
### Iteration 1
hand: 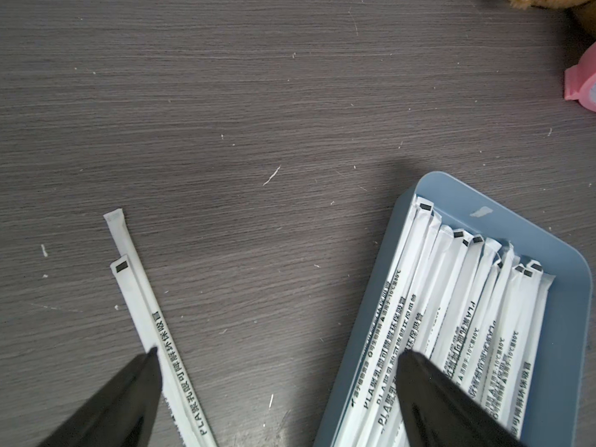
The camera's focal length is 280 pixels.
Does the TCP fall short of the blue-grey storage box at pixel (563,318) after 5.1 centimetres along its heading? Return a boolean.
True

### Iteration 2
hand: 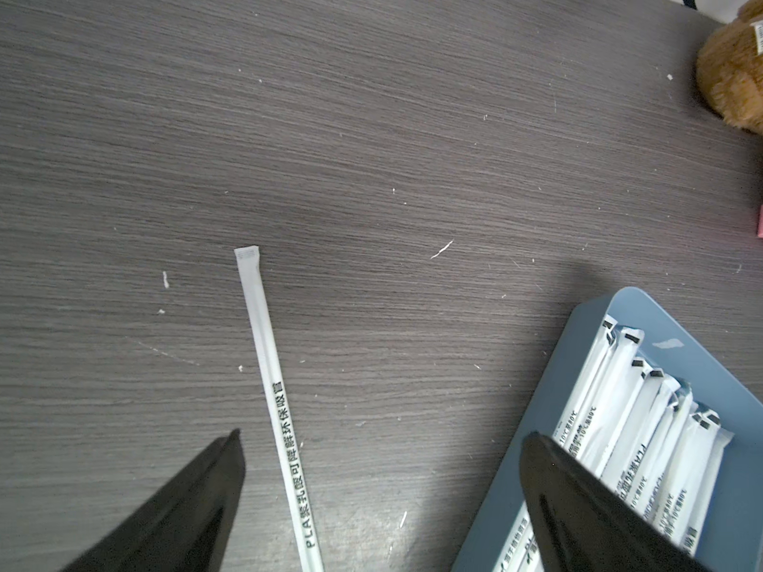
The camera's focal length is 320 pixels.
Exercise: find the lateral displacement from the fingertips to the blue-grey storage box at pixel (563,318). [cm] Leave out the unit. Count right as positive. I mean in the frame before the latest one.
26.4

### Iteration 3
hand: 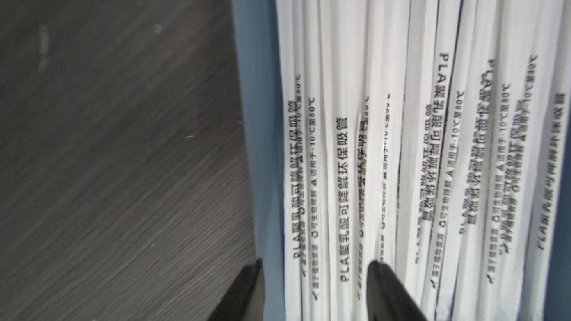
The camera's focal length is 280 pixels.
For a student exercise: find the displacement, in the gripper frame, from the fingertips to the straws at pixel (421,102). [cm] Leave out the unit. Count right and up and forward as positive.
6.1, 3.2, 7.6
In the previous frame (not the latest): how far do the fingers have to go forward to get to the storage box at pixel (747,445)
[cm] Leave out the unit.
11.1
